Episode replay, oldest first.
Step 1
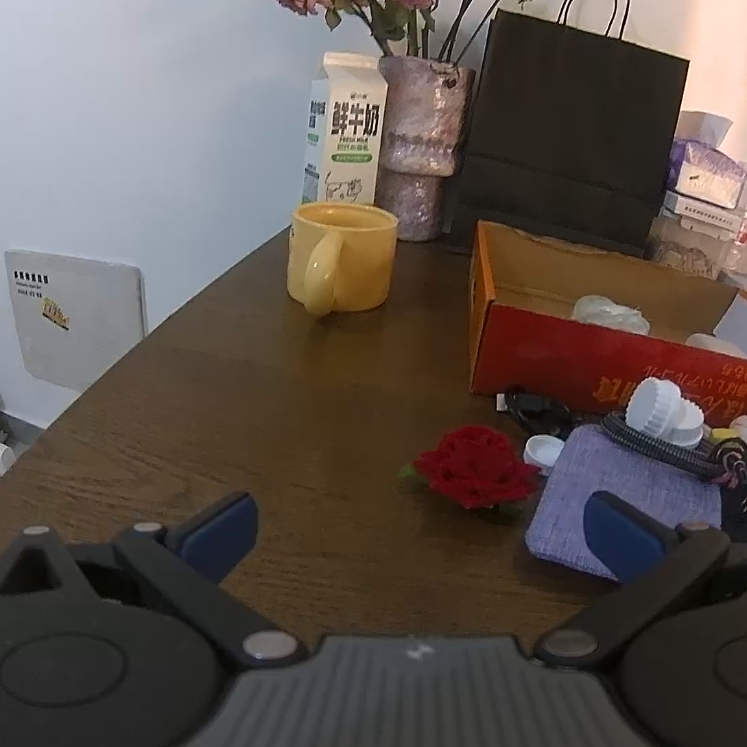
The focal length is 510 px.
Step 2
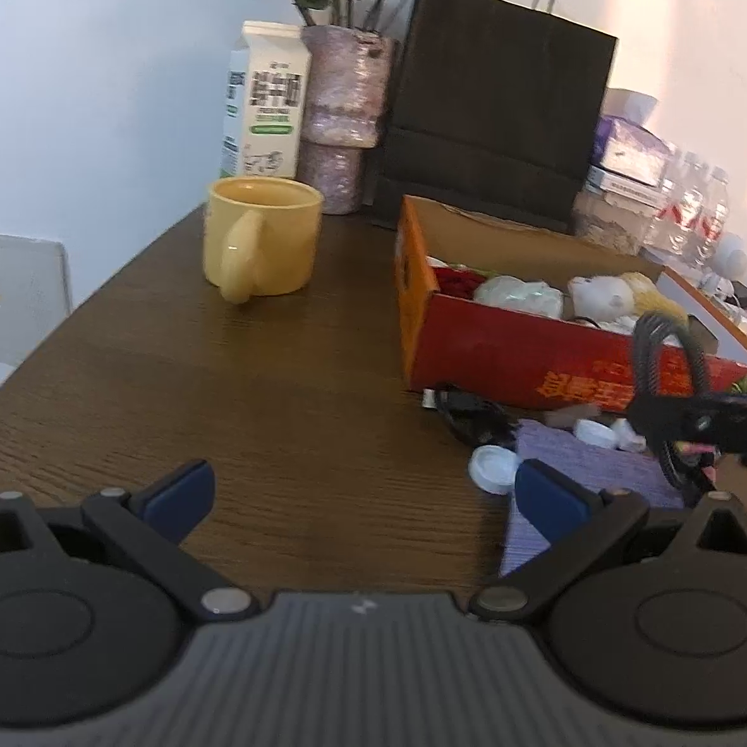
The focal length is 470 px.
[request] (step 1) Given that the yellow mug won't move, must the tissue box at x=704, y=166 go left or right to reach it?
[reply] Left.
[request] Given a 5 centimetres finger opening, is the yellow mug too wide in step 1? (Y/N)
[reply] Y.
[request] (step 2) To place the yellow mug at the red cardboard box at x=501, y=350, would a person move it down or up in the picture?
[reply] Down.
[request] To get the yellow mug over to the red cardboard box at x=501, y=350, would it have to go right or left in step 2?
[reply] Right.
